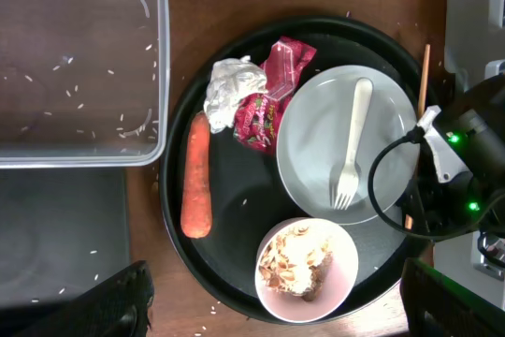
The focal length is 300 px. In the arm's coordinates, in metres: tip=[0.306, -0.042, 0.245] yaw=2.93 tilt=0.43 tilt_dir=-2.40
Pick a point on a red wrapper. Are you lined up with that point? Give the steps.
Red wrapper: at (258, 116)
Going straight down, the gripper lands at: (219, 173)
Offset right in the image ≈ 0.042 m
Offset up in the image ≈ 0.064 m
Image right, in the arm's axes = (cos(yaw), sin(yaw)) = (cos(2.93), sin(2.93)) = (-0.978, 0.210)
Image up, in the arm's axes = (-sin(yaw), cos(yaw)) = (-0.210, -0.978)
Move = offset right × image right + offset up × image up = 0.042 × (-0.978, 0.210) + 0.064 × (-0.210, -0.978) = (-0.055, -0.054) m
Target = tip + move = (0.306, -0.042) + (-0.055, -0.054) = (0.251, -0.096) m
Distance to move = √((-0.055)² + (-0.054)²) = 0.077 m
Lined up (within 0.02 m)? 0.077 ≥ 0.02, so no
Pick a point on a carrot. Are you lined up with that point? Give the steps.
Carrot: at (196, 207)
Going straight down, the gripper lands at: (219, 173)
Offset right in the image ≈ -0.025 m
Offset up in the image ≈ -0.031 m
Image right, in the arm's axes = (cos(yaw), sin(yaw)) = (cos(2.93), sin(2.93)) = (-0.978, 0.210)
Image up, in the arm's axes = (-sin(yaw), cos(yaw)) = (-0.210, -0.978)
Move = offset right × image right + offset up × image up = -0.025 × (-0.978, 0.210) + (-0.031) × (-0.210, -0.978) = (0.031, 0.025) m
Target = tip + move = (0.306, -0.042) + (0.031, 0.025) = (0.337, -0.017) m
Distance to move = √(0.031² + 0.025²) = 0.040 m
Lined up (within 0.02 m)? 0.040 ≥ 0.02, so no
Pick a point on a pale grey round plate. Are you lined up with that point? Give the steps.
Pale grey round plate: at (312, 136)
Going straight down, the gripper lands at: (219, 173)
Offset right in the image ≈ 0.109 m
Offset up in the image ≈ 0.043 m
Image right, in the arm's axes = (cos(yaw), sin(yaw)) = (cos(2.93), sin(2.93)) = (-0.978, 0.210)
Image up, in the arm's axes = (-sin(yaw), cos(yaw)) = (-0.210, -0.978)
Move = offset right × image right + offset up × image up = 0.109 × (-0.978, 0.210) + 0.043 × (-0.210, -0.978) = (-0.116, -0.019) m
Target = tip + move = (0.306, -0.042) + (-0.116, -0.019) = (0.190, -0.061) m
Distance to move = √((-0.116)² + (-0.019)²) = 0.118 m
Lined up (within 0.02 m)? 0.118 ≥ 0.02, so no
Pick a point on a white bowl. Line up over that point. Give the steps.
White bowl: at (295, 310)
Going straight down, the gripper lands at: (219, 173)
Offset right in the image ≈ 0.082 m
Offset up in the image ≈ -0.153 m
Image right, in the arm's axes = (cos(yaw), sin(yaw)) = (cos(2.93), sin(2.93)) = (-0.978, 0.210)
Image up, in the arm's axes = (-sin(yaw), cos(yaw)) = (-0.210, -0.978)
Move = offset right × image right + offset up × image up = 0.082 × (-0.978, 0.210) + (-0.153) × (-0.210, -0.978) = (-0.048, 0.167) m
Target = tip + move = (0.306, -0.042) + (-0.048, 0.167) = (0.258, 0.125) m
Distance to move = √((-0.048)² + 0.167²) = 0.174 m
Already lined up (within 0.02 m)? 0.174 ≥ 0.02, so no
